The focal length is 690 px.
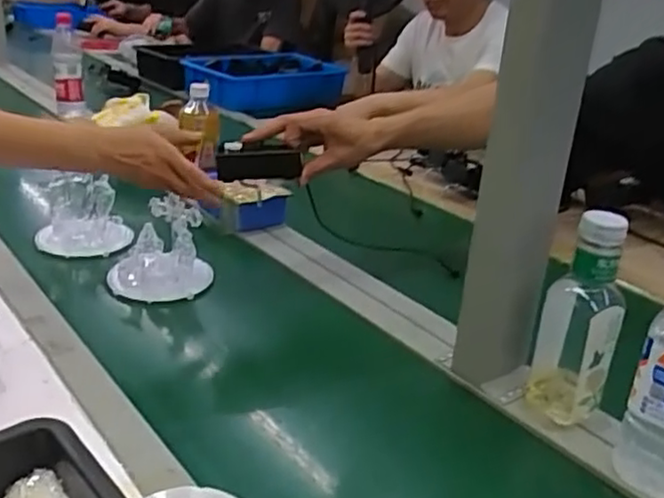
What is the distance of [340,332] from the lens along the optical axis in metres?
0.80

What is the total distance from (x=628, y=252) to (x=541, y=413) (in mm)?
449

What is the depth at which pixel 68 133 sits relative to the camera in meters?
0.74

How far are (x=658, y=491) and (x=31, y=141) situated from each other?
690 millimetres

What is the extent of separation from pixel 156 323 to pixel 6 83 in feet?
4.93

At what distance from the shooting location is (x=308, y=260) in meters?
1.02

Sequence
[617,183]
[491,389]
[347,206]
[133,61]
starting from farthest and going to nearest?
[133,61]
[347,206]
[617,183]
[491,389]

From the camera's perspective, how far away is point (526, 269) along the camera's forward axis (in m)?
0.71

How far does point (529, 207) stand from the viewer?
680 mm

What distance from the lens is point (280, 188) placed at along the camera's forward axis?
102.6 cm

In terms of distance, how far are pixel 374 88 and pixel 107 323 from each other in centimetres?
102.6

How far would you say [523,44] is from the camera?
1.900 ft

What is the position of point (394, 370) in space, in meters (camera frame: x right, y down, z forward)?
(0.073, 0.141, 0.803)

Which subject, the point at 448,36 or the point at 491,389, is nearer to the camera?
the point at 491,389

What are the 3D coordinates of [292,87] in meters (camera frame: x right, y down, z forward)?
(-0.106, -0.439, 1.876)

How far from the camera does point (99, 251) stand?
953 millimetres

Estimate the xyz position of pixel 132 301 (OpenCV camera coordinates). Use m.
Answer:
(-0.247, 0.065, 0.851)

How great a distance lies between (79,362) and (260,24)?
1966mm

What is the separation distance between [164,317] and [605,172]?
2.624ft

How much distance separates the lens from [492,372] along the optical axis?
29.60 inches

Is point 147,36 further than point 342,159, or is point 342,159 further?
point 147,36

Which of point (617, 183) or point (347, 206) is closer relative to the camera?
point (617, 183)

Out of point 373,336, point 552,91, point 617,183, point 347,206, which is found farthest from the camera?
point 347,206
